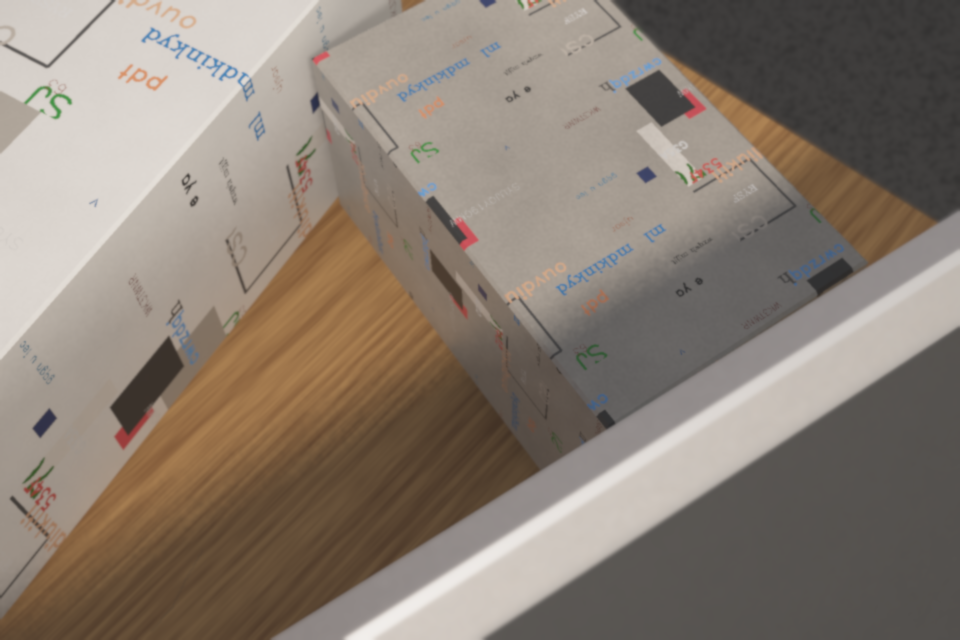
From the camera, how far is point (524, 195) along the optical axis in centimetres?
28.1

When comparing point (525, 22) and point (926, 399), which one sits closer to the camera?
point (926, 399)

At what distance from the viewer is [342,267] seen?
0.348 metres

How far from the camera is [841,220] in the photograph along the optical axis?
35.3 centimetres

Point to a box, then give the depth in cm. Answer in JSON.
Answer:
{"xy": [564, 207], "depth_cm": 27.9}

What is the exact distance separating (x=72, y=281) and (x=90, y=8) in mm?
76

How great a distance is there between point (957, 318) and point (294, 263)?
231mm

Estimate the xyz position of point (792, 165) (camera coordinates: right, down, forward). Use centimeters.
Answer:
(9.2, -4.5, 36.3)

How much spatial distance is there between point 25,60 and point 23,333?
0.240 ft

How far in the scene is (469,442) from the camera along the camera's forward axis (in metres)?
0.321

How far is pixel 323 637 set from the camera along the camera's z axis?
12.3 cm

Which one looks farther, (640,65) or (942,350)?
(640,65)

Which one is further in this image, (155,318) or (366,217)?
(366,217)

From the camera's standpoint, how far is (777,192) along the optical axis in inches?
11.04

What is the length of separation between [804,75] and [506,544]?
1.169m

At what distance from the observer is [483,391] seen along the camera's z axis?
32.6 cm

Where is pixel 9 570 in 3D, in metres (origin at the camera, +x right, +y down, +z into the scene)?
(-0.111, 0.059, 0.293)

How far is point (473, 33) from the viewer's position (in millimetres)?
305
